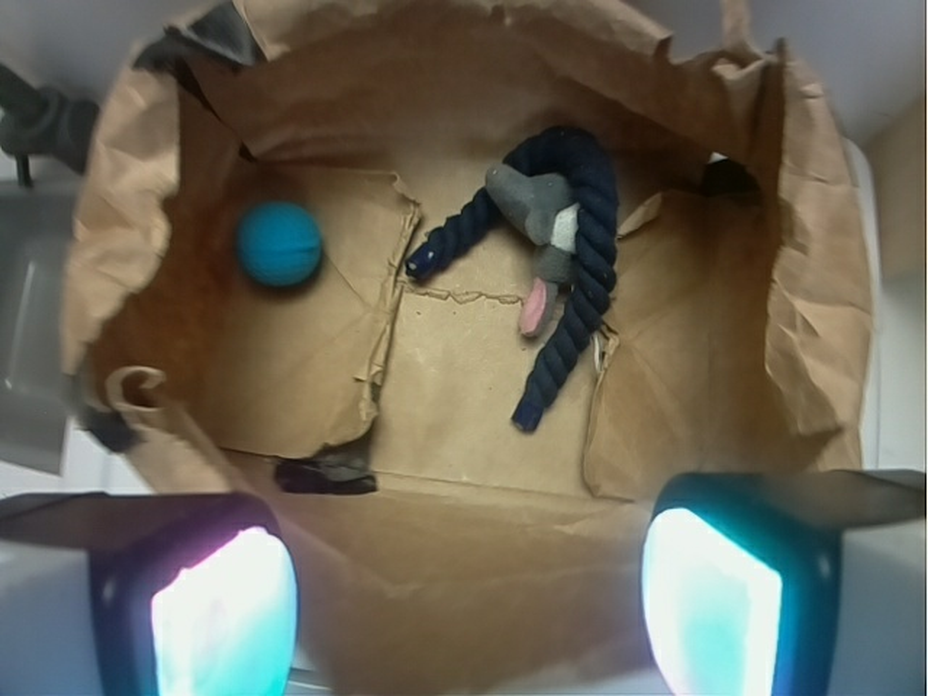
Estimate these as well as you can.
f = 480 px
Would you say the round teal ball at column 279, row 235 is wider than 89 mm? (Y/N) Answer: N
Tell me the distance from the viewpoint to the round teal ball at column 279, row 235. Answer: 216 mm
